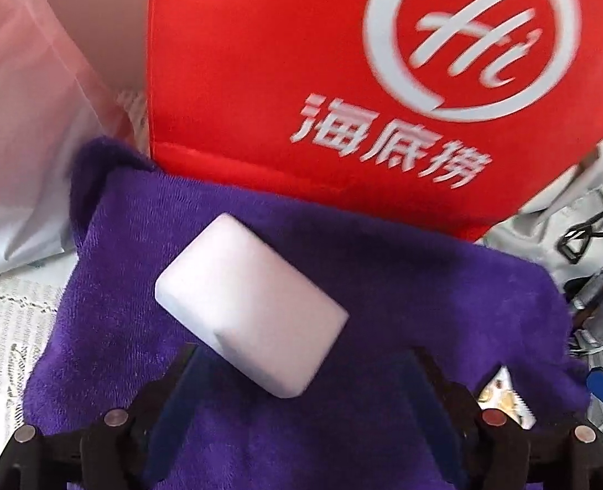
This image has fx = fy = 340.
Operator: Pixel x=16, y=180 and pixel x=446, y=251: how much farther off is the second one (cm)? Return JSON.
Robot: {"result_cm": 10.4}
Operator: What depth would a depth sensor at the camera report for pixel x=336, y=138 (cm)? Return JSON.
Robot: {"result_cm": 14.5}
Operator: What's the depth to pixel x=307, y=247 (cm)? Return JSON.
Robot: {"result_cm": 18.7}
